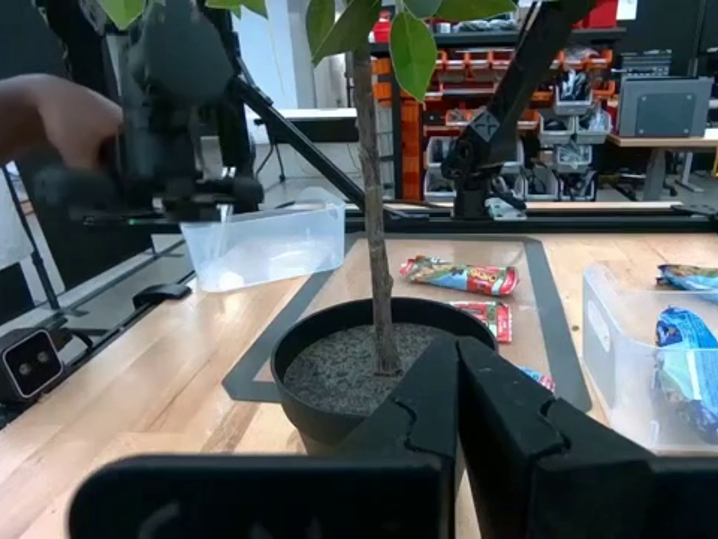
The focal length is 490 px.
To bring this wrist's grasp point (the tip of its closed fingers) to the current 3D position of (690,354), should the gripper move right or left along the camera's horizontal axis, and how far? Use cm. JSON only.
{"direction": "right", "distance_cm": 17.3}

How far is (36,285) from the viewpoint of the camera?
242.6cm

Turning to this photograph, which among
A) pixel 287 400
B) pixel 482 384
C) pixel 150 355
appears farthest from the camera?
pixel 150 355

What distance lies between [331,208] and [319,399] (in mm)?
388

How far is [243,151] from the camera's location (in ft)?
2.447

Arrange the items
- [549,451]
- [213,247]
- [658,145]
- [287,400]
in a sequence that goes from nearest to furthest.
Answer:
1. [549,451]
2. [287,400]
3. [213,247]
4. [658,145]

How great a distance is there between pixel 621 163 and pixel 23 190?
9.283 ft

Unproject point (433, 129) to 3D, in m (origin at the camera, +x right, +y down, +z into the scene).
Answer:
(0.368, -0.686, 2.361)

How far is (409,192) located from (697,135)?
1.342m

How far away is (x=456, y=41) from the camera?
2.145 metres

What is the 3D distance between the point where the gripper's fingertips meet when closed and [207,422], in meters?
0.301

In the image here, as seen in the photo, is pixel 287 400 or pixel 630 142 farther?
pixel 630 142

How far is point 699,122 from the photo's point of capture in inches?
74.64

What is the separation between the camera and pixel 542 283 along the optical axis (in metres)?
0.544

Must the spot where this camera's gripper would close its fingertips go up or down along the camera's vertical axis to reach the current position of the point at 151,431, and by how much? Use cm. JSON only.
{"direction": "down", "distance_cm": 9.7}

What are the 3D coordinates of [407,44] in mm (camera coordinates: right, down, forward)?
(17, -79, 170)

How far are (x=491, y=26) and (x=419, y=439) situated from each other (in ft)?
7.720

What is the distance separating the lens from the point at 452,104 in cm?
228.0

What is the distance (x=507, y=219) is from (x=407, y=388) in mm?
692

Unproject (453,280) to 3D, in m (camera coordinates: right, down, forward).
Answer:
(0.107, 0.013, 0.538)

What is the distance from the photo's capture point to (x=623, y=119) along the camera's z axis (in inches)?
77.52

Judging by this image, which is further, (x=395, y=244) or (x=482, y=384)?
(x=395, y=244)

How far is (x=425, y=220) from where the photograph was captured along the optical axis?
2.476 ft

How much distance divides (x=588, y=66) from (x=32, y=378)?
221.0cm

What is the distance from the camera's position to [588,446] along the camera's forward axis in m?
0.057

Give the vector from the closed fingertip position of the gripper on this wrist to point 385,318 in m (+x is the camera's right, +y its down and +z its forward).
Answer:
(-0.008, 0.006, 0.139)

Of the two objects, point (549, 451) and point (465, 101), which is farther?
point (465, 101)
